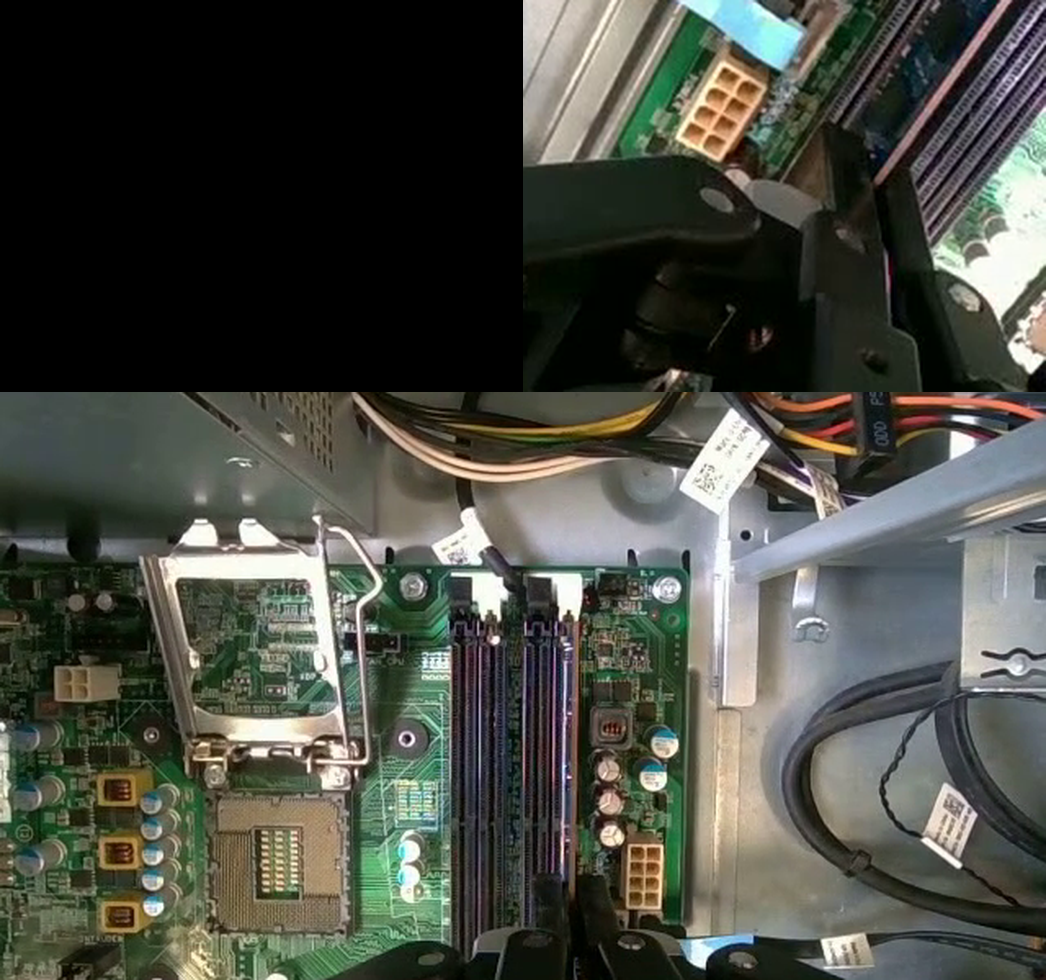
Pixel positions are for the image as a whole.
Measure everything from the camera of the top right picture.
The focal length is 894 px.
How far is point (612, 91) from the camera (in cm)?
18.5
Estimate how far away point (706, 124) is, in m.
0.166
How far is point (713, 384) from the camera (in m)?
0.110
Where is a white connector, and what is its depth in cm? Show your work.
Pixel: (724, 100)
Endpoints: (694, 89), (749, 122)
Apparent size = sqrt((749 - 694)^2 + (122 - 89)^2) = 64 px
True size ≈ 1.2 cm
Depth = focal length * true size / apparent size = 894 * 1.2 / 64 = 16.8 cm
